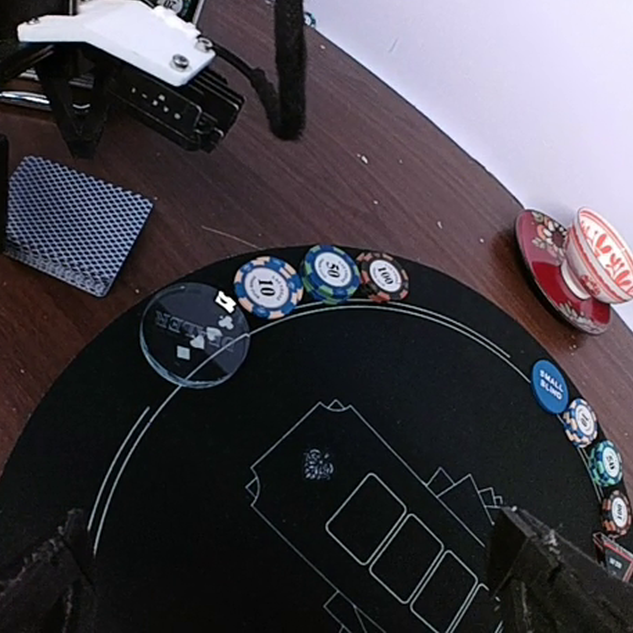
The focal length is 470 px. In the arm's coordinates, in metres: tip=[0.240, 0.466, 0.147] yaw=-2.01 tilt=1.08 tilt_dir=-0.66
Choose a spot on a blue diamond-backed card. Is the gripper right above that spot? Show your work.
Blue diamond-backed card: at (76, 225)
Spot straight below the gripper: (194, 567)
Gap right in the picture: about -0.088 m
Gap up in the picture: about 0.168 m
Picture right, in the arm's axes = (cos(yaw), sin(yaw)) = (cos(-2.01), sin(-2.01)) = (-0.425, -0.905)
Picture up, in the arm's axes = (-sin(yaw), cos(yaw)) = (0.905, -0.425)
Move = gap right * picture right + gap up * picture up = -0.088 * (-0.425, -0.905) + 0.168 * (0.905, -0.425) = (0.189, 0.008) m
New position = tip + move = (0.240, 0.466) + (0.189, 0.008) = (0.429, 0.474) m
Distance to move = sqrt(0.189^2 + 0.008^2) = 0.189 m
Lined up (within 0.02 m)? 0.189 >= 0.02, so no
